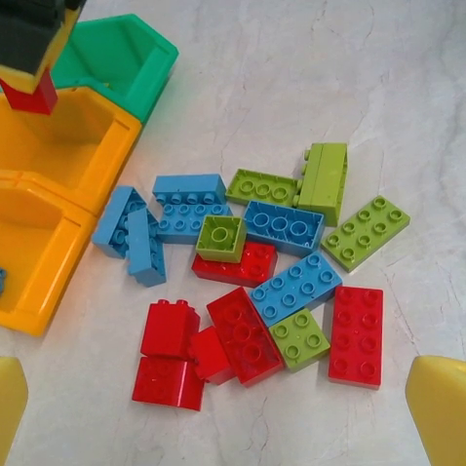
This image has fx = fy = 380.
Which is horizontally closer to the left edge of the image, the small green brick near 379,219 or the blue lego brick near 291,229?
a) the small green brick
b) the blue lego brick
b) the blue lego brick
A vertical partition drawn in the image halfway between the blue lego brick near 291,229 and the small green brick near 379,219 splits the picture in two. Which part holds the blue lego brick near 291,229: right or left?
a) right
b) left
b) left
